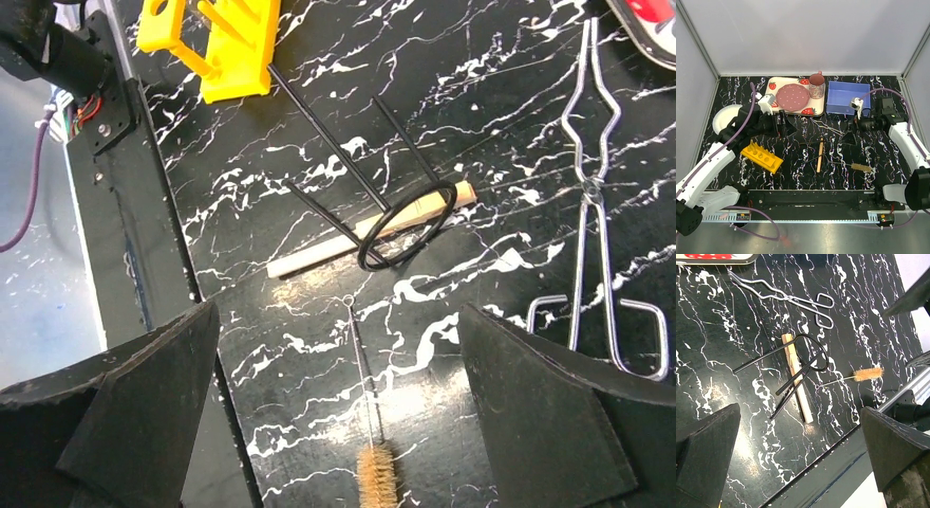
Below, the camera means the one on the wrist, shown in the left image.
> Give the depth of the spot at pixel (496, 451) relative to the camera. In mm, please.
114 millimetres
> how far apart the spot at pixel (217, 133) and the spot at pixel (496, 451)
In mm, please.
391 millimetres
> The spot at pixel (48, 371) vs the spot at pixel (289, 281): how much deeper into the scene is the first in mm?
100 millimetres
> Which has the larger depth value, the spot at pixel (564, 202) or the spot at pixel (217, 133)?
the spot at pixel (217, 133)
